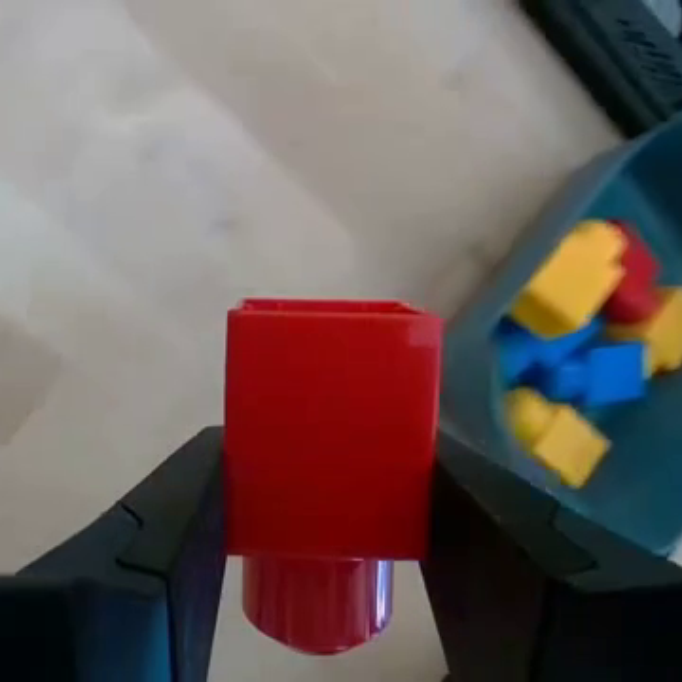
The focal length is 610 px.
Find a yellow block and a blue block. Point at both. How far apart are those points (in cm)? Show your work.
Yellow block: at (571, 285), depth ~ 29.0 cm
Blue block: at (612, 360), depth ~ 33.2 cm
Gap across the image ~ 5.8 cm
Depth gap = 33.2 - 29.0 = 4.2 cm
Total distance = sqrt(gap across the image**2 + depth gap**2) = sqrt(5.8**2 + 4.2**2) = 7.2 cm
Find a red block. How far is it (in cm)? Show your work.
Position in the image: (330, 387)
Opposite edges: (227, 427), (435, 431)
Size in the image = sqrt((435 - 227)**2 + (431 - 427)**2) = 208 px
Actual size ~ 3.0 cm
Distance from the camera = focal length * actual size / size in the image = 610 * 3.0 / 208 = 8.8 cm
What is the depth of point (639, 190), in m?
0.36
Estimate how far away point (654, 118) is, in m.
0.34
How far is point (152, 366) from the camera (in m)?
0.29
